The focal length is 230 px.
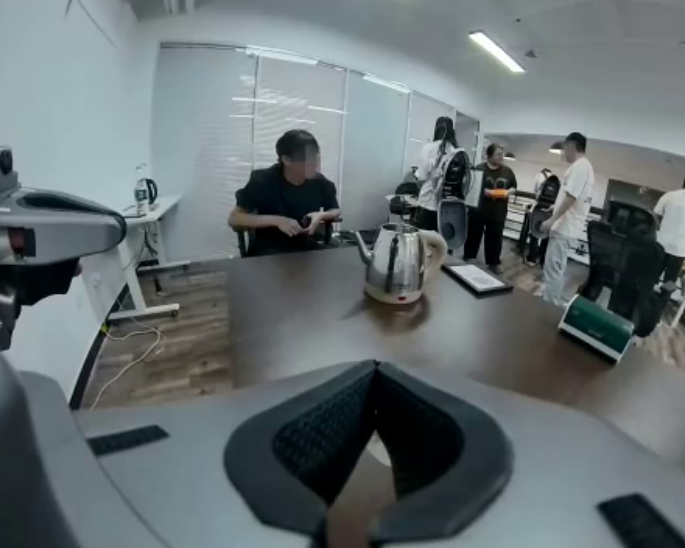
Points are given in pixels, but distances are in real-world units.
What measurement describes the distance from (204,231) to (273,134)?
1358mm

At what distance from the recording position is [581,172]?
46.90 inches

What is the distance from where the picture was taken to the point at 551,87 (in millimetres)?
2346

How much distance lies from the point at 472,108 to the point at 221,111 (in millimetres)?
4370

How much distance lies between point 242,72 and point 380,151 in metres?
2.089

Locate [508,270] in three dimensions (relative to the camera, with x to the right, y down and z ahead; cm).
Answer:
(219.4, -1.2, 265.8)

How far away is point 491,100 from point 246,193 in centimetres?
517.3

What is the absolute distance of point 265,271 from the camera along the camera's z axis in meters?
0.710

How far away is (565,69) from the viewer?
1975 mm

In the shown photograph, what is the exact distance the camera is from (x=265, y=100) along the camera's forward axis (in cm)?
224.7

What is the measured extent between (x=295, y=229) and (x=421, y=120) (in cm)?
331.7

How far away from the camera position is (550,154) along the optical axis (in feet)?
10.053

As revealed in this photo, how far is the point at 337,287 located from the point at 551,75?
5234mm

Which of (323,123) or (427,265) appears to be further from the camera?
(323,123)

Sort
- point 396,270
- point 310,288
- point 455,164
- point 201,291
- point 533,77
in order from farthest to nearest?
point 533,77, point 201,291, point 455,164, point 310,288, point 396,270

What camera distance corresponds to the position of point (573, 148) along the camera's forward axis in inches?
49.87

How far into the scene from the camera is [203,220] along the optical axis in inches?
98.19

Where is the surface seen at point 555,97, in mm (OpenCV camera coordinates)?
(3617, -3057, 2381)

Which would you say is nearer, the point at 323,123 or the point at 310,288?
the point at 310,288

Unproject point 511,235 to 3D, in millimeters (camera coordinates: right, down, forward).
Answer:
(3388, -722, 3943)

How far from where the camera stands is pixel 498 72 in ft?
10.235

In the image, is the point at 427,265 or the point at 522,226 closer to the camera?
the point at 427,265

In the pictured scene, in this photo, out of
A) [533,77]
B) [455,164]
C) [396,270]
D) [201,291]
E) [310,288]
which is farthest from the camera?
[533,77]
